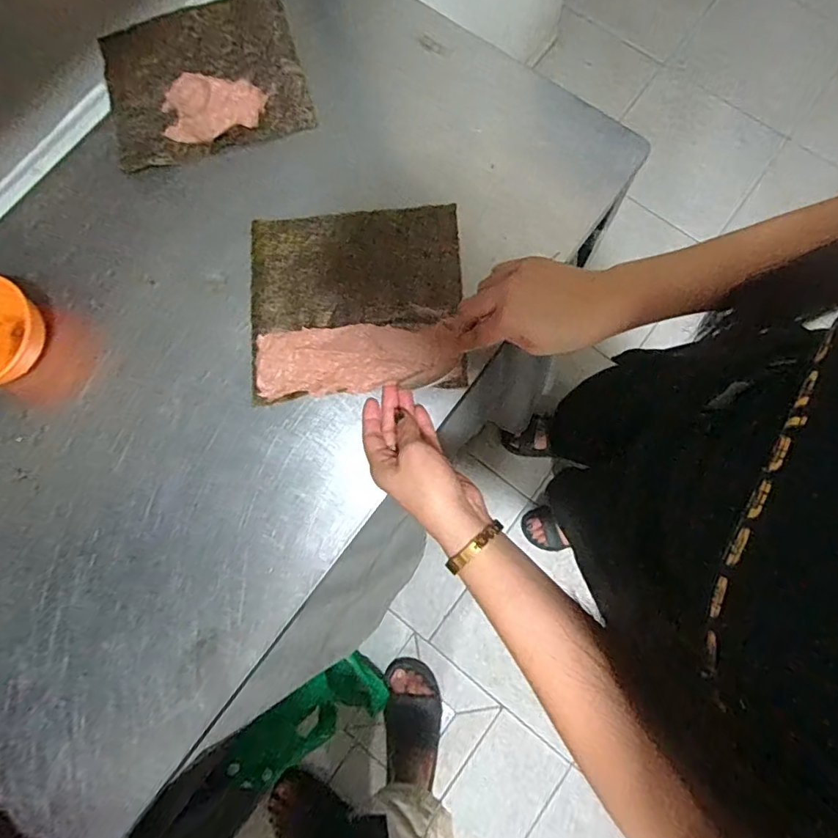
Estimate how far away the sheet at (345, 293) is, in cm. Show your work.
Edge pixels: (250, 300), (462, 298)
Physical span: about 20.1 cm
Span in pixels = sqrt((462 - 250)^2 + (300 - 298)^2) = 212 px
Focal length: about 530 px
Distance = focal length * physical span / span in pixels = 530 * 20.1 / 212 = 50.2 cm
